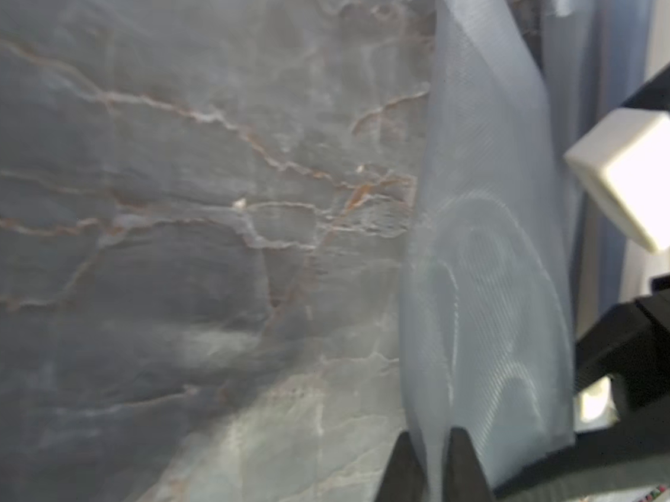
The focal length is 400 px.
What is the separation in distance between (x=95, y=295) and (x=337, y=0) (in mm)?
83

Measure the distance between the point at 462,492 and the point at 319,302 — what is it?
59 millimetres

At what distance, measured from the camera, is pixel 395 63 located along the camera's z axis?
11.3 cm

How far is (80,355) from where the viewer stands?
9.1 cm

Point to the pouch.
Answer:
[483,246]

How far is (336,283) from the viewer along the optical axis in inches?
4.62

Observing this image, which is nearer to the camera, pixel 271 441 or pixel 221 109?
pixel 221 109

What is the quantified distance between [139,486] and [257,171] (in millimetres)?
70

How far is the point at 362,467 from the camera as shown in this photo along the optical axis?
0.137 m

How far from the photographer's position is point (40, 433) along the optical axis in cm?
9.1

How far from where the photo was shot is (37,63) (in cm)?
7.9

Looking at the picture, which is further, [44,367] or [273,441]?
[273,441]

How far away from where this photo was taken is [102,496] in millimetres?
98

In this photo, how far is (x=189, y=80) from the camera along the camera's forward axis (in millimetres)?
89

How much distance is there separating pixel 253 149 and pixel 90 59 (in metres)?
0.032

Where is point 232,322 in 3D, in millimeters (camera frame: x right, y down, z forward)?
(-23, 16, 105)

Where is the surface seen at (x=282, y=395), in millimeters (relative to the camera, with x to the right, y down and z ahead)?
(-13, 36, 115)
